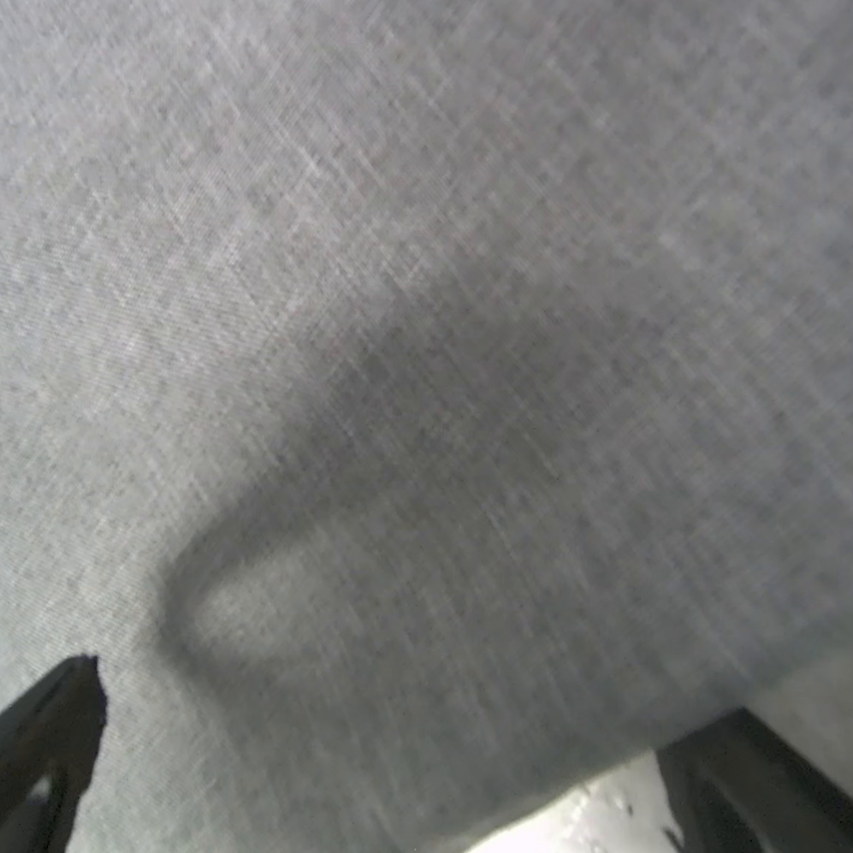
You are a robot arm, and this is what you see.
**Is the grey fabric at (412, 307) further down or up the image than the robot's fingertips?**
up

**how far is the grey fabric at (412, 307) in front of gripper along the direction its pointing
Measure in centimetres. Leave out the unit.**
2.0

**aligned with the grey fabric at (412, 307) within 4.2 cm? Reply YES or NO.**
NO

